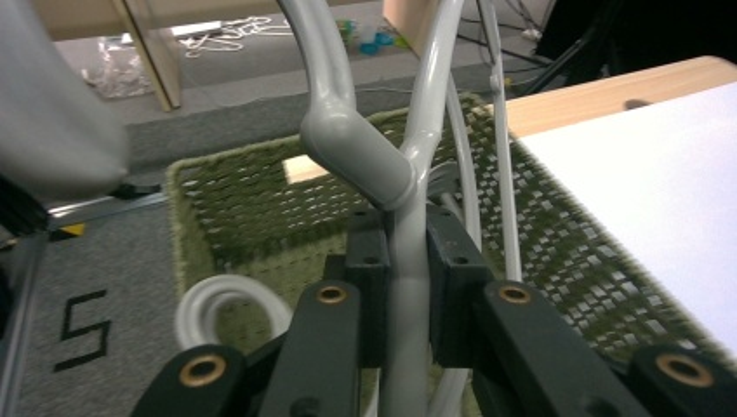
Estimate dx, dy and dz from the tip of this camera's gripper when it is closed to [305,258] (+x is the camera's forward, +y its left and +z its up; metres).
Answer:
(0.240, 0.069, -0.038)

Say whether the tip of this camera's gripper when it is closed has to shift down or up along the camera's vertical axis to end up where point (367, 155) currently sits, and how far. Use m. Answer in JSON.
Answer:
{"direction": "up", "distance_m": 0.019}

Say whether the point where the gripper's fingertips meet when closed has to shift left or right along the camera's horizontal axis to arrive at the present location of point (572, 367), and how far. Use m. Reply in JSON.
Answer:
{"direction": "right", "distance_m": 0.020}

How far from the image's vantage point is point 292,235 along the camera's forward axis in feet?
1.21

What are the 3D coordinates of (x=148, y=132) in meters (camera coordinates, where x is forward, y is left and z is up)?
(1.546, 0.907, 0.314)

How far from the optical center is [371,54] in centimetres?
199.2

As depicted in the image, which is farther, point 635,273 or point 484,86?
point 484,86

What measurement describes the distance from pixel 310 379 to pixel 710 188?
559 mm

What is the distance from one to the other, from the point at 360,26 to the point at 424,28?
50.6 cm

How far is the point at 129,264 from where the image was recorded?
114.7cm

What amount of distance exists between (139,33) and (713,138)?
1626mm

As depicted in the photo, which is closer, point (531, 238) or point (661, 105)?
point (531, 238)

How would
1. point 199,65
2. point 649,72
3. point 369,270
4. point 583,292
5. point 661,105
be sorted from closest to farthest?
point 369,270 → point 583,292 → point 661,105 → point 649,72 → point 199,65

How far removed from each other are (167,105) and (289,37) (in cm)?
82.0

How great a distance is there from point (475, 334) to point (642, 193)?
0.46 metres

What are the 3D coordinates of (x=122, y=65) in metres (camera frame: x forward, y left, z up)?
(1.823, 1.200, 0.702)

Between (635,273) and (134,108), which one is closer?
(635,273)

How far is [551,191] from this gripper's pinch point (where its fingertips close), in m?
0.20

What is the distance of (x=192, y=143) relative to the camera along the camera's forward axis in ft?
4.96

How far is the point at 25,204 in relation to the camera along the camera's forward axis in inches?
45.58

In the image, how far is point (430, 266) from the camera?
0.09 m

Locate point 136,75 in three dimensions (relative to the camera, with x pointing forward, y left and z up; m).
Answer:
(1.770, 1.098, 0.632)

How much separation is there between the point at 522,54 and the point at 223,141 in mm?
1518

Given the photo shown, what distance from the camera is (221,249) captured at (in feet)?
1.12

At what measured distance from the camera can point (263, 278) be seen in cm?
33.9

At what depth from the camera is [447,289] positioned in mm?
79

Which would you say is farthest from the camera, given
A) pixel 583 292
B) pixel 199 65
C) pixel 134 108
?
pixel 199 65
